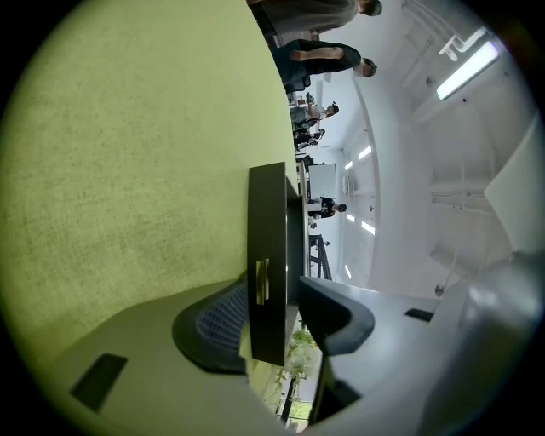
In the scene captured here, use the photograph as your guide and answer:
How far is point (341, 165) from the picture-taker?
431.9cm

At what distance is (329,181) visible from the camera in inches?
134.12

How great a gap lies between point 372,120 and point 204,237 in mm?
3041

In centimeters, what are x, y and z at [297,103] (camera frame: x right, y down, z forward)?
(59.4, -270.4, 245.7)

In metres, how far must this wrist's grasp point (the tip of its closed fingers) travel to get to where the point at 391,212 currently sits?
2.697

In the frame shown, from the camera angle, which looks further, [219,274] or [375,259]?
[375,259]

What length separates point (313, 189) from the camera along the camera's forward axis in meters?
3.523

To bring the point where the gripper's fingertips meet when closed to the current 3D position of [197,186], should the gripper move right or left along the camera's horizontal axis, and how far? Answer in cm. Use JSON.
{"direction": "left", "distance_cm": 4.7}

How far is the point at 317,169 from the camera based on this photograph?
3420 millimetres

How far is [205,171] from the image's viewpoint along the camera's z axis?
6.5cm

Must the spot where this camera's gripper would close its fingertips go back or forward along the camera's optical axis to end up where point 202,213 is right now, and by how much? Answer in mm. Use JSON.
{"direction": "back", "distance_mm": 47}

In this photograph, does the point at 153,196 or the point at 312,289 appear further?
the point at 312,289

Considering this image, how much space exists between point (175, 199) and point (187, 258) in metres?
0.035

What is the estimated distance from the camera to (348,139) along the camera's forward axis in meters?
3.952

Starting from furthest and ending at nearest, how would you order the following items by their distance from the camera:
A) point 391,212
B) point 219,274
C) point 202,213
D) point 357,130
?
point 357,130 > point 391,212 > point 219,274 > point 202,213

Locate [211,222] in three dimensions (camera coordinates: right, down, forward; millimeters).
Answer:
(-35, 4, 69)

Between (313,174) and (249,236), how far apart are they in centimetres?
374.6

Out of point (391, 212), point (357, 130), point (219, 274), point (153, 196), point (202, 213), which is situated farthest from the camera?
point (357, 130)

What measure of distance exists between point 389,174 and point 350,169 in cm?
280.6

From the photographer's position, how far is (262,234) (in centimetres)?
10.8

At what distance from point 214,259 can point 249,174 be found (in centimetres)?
8.1

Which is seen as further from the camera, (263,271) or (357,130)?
(357,130)

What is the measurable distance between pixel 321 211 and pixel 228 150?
2.483 metres

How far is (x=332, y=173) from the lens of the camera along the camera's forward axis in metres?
3.352

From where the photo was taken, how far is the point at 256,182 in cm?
11.4

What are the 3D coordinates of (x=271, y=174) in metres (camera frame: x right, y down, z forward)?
(-0.001, -0.037, 0.113)

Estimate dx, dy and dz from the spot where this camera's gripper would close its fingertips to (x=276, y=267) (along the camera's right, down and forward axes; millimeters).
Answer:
(-5, -10, -6)
